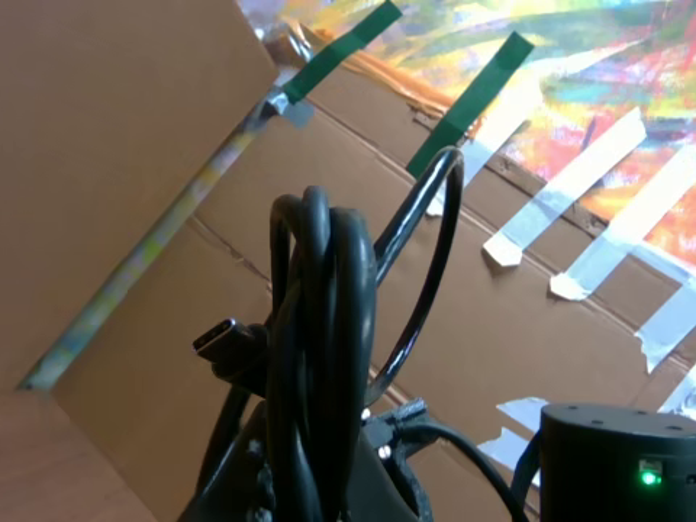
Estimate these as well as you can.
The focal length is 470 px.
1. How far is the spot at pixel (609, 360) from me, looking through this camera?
roughly 727 millimeters
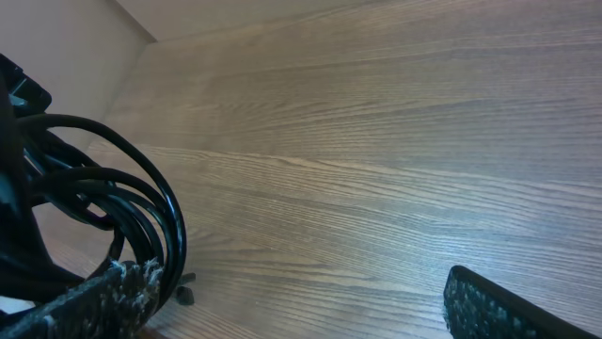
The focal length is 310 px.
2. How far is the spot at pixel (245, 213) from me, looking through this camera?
roughly 546 millimeters
